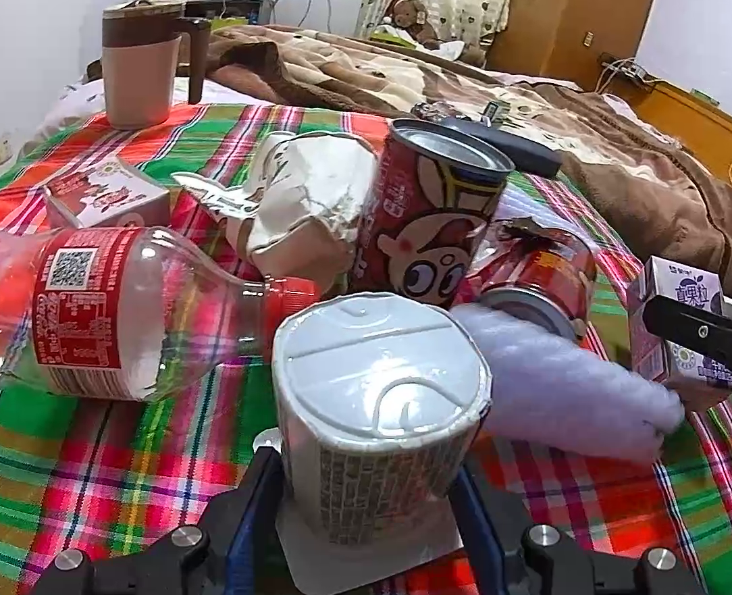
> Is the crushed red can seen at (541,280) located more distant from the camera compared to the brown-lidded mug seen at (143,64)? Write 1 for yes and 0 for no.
0
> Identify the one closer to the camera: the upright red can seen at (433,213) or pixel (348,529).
pixel (348,529)
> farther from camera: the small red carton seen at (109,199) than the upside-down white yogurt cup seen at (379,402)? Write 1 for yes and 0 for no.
1
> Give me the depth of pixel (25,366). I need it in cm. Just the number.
9.8
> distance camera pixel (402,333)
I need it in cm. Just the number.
9.4
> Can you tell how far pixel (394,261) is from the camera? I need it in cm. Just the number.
16.1
